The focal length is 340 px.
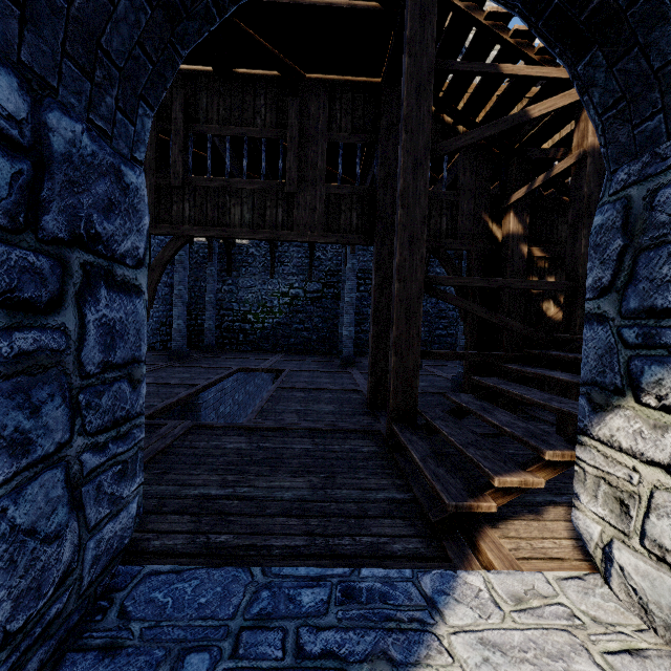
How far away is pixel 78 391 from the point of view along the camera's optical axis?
1.50 m

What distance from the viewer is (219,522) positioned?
98.7 inches

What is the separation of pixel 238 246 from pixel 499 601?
1806 centimetres

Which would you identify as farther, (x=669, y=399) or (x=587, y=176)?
(x=587, y=176)

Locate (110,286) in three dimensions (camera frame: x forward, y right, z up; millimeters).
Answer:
(1700, -1140, 247)

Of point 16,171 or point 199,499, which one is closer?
point 16,171

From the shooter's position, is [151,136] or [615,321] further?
[151,136]

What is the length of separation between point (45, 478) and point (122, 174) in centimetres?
148

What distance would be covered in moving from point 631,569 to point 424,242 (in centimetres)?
335

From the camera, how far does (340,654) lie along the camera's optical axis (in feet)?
4.92

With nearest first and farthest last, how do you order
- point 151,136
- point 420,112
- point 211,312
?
point 420,112
point 151,136
point 211,312

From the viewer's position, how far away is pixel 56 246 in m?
1.35

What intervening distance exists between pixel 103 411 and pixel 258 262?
16.9m

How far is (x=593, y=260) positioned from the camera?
7.02ft

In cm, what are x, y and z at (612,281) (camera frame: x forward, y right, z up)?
(198, 164, 32)

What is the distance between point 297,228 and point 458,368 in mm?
4835

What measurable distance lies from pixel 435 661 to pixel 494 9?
20.2 ft

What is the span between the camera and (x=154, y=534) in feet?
7.68

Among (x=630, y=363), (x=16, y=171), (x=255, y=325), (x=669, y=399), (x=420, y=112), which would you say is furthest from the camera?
(x=255, y=325)

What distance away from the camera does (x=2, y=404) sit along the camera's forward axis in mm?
1146

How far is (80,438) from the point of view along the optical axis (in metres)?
1.53

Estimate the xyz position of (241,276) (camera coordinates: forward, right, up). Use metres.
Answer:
(17.78, -4.97, 3.14)

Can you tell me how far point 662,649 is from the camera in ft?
5.21
